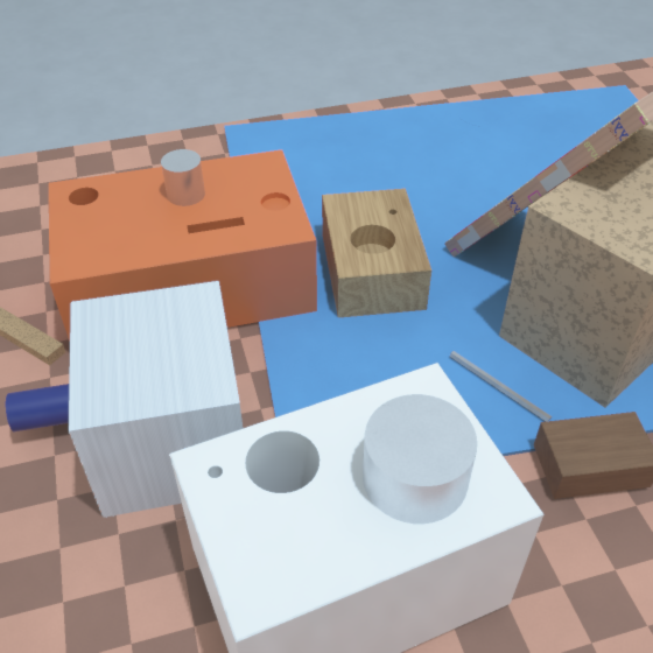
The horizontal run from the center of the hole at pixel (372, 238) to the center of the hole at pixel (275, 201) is 2.0 in.
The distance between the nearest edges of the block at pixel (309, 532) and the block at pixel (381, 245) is 3.8 in.
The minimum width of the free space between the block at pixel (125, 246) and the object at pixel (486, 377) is 3.0 in.
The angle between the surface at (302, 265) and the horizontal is 90°.
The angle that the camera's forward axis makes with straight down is 44°.
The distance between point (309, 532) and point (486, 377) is 6.4 in.
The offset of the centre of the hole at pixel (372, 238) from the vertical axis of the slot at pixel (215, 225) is 3.2 in.
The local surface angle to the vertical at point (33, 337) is 90°.
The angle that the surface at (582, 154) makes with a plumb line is 0°.
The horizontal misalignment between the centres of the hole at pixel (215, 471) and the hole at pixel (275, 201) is 7.1 in.
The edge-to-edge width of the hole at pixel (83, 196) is 0.6 in.
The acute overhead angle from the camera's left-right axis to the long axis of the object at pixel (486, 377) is 45°.
